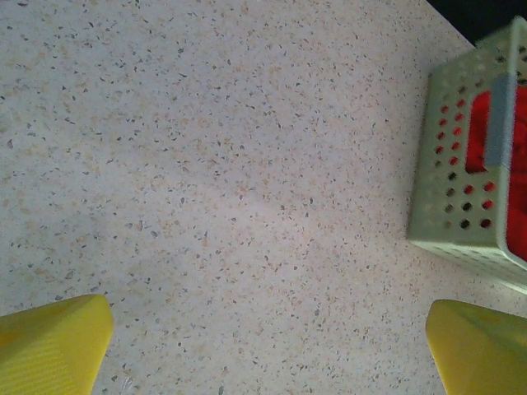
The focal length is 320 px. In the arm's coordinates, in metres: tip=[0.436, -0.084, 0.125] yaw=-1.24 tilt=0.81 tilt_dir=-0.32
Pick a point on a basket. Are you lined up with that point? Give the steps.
Basket: pixel (462, 213)
Going straight down, the gripper lands at: (167, 278)
Gap right in the image ≈ 0.214 m
Gap up in the image ≈ 0.044 m
Image right, in the arm's axes = (cos(yaw), sin(yaw)) = (cos(-1.24), sin(-1.24)) = (0.325, -0.946)
Image up, in the arm's axes = (-sin(yaw), cos(yaw)) = (0.946, 0.325)
Move = gap right * image right + gap up * image up = 0.214 * (0.325, -0.946) + 0.044 * (0.946, 0.325) = (0.111, -0.188) m
Target = tip + move = (0.436, -0.084) + (0.111, -0.188) = (0.547, -0.272) m
Length of the move = sqrt(0.111^2 + (-0.188)^2) = 0.218 m
Lined up (within 0.02 m)? 0.218 >= 0.02, so no
